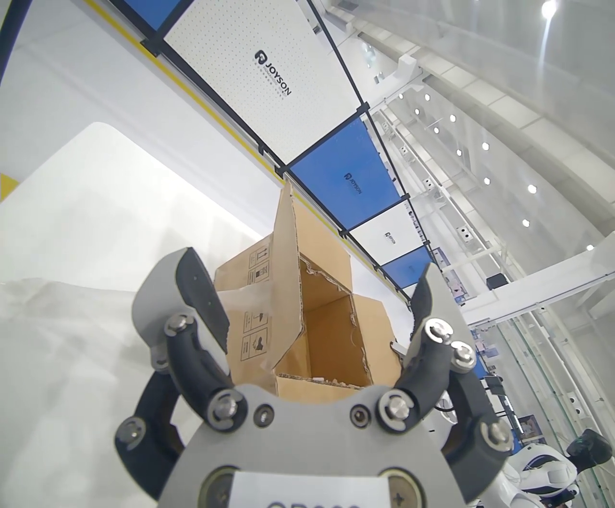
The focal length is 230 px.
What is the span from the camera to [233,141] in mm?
2089

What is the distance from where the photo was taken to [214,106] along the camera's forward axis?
206.0cm

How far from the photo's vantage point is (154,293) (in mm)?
83

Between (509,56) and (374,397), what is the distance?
7.212 meters

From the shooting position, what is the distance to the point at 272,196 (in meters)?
2.260

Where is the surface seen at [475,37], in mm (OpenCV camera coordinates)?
(3658, -4870, 4640)

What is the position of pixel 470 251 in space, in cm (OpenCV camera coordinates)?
(412.7, -5.9, 590.4)

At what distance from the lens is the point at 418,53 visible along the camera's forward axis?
6133mm

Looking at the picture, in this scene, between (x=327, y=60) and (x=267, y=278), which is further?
(x=327, y=60)

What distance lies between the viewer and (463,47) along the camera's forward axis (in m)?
5.038

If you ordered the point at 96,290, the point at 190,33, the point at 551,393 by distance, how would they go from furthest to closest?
the point at 551,393
the point at 190,33
the point at 96,290

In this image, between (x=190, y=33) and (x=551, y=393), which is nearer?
(x=190, y=33)

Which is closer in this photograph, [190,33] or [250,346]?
[250,346]

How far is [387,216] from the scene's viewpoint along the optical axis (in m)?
3.293

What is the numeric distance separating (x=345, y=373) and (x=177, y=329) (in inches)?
20.73

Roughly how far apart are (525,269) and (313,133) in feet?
19.904

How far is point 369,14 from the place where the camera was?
6527 millimetres

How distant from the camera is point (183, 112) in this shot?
1657 mm

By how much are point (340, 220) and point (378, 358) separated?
112.34 inches

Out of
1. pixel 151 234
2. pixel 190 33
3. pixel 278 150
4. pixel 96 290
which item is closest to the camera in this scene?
pixel 96 290

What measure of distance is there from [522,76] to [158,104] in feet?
21.931

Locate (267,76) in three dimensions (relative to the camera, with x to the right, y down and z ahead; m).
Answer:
(-0.389, -1.529, 1.911)
